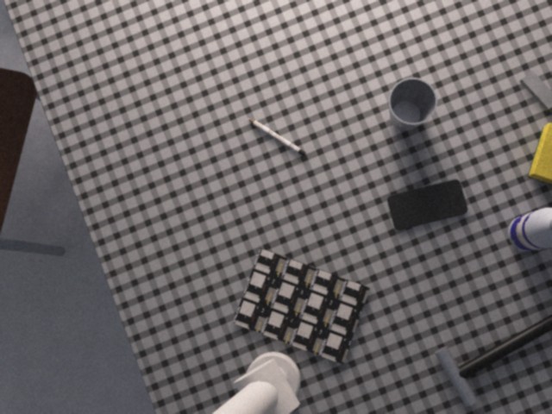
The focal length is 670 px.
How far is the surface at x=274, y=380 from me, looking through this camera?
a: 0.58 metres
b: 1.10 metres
b
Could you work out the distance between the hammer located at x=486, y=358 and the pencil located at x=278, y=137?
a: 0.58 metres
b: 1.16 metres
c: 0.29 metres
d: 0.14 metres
a
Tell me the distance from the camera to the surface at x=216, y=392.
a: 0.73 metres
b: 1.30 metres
b
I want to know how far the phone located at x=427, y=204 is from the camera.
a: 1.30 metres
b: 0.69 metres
a
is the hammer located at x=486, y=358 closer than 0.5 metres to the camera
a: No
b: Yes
a
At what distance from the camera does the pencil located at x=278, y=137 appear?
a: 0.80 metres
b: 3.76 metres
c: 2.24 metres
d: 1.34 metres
d
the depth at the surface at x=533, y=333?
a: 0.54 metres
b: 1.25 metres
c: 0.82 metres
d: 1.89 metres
b
